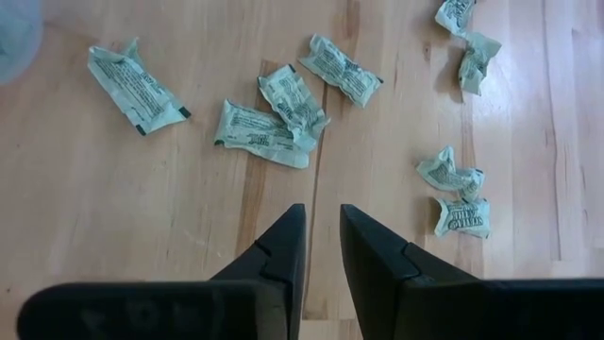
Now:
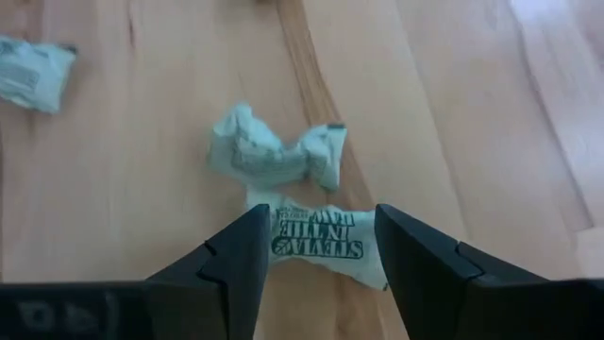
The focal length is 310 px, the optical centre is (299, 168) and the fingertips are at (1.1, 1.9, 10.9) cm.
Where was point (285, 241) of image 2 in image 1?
[455, 221]
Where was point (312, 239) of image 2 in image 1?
[465, 219]
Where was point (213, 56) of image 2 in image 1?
[429, 110]
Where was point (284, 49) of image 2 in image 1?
[460, 119]
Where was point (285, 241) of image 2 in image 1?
[454, 221]
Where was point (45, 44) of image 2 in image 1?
[369, 72]
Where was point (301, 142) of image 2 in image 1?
[472, 175]
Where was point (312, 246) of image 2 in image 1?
[466, 222]
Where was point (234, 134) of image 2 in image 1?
[445, 161]
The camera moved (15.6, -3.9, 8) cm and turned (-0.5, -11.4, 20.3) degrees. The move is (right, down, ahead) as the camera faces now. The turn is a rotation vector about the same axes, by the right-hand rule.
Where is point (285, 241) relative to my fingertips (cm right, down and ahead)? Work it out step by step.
In image 1: (455, 221)
Lens distortion: small
Without the rotation = (455, 221) rotated by (0.5, 11.4, -20.3) degrees = (551, 148)
Parallax in x = 551 - 285 = 266 px
Pixels from centre = 551 - 299 = 252 px
Depth = (focal length * move right - pixels from centre * move ahead) / parallax = (310 * 15.6 - 252 * 8) / 266 = (4836 - 2016) / 266 = 2820 / 266 = 10.6 cm
Right of the camera = (x - centre x) * depth / focal length = (285 - 299) * 10.6 / 310 = -0.5 cm
Down from the camera = (y - centre y) * depth / focal length = (241 - 168) * 10.6 / 310 = 2.5 cm
Offset = (right, down, depth) - fingertips = (-0.5, 2.5, 10.6) - (1.1, 1.9, 10.9) = (-1.6, 0.6, -0.3) cm
Is that point where the fingertips would close? yes
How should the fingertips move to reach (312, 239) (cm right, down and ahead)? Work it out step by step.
In image 1: (465, 219)
Lens distortion: small
Without the rotation = (465, 219) rotated by (0.5, 11.4, -20.3) degrees = (562, 142)
Parallax in x = 562 - 312 = 250 px
Pixels from centre = 562 - 299 = 263 px
Depth = (focal length * move right - pixels from centre * move ahead) / parallax = (310 * 15.6 - 263 * 8) / 250 = (4836 - 2104) / 250 = 2732 / 250 = 10.9 cm
Right of the camera = (x - centre x) * depth / focal length = (312 - 299) * 10.9 / 310 = 0.5 cm
Down from the camera = (y - centre y) * depth / focal length = (239 - 168) * 10.9 / 310 = 2.5 cm
Offset = (right, down, depth) - fingertips = (0.5, 2.5, 10.9) - (1.1, 1.9, 10.9) = (-0.6, 0.6, 0.0) cm
Is that point where the fingertips would close? yes
